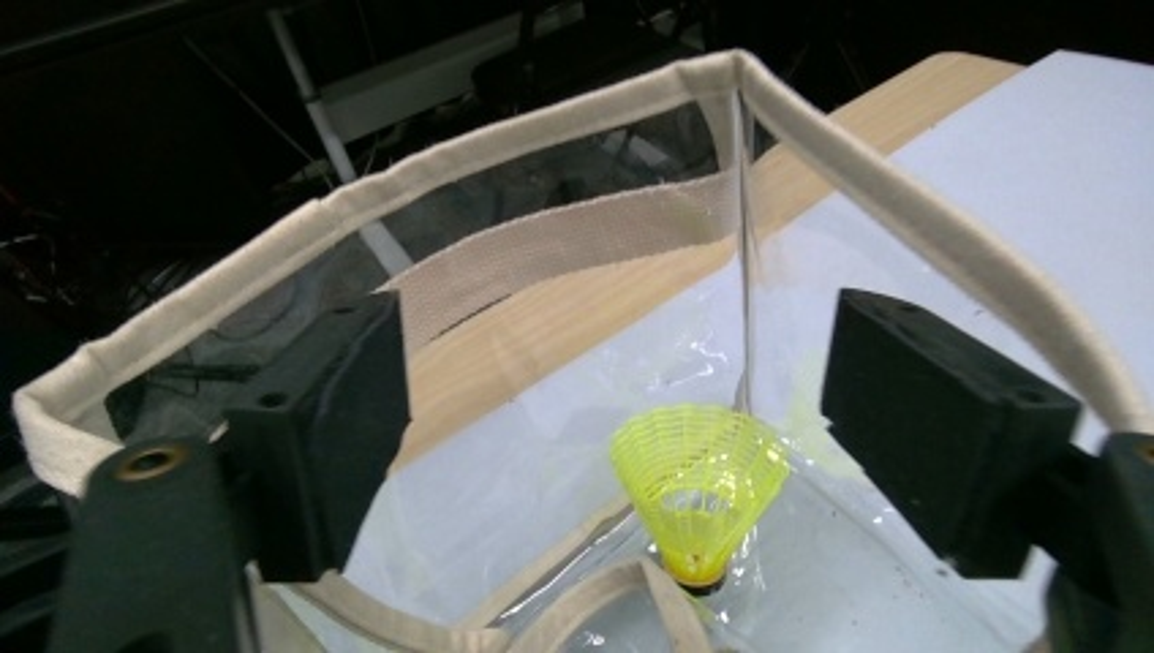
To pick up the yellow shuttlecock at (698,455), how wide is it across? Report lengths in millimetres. 60
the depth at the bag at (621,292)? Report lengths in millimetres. 391
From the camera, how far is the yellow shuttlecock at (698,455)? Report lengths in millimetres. 236
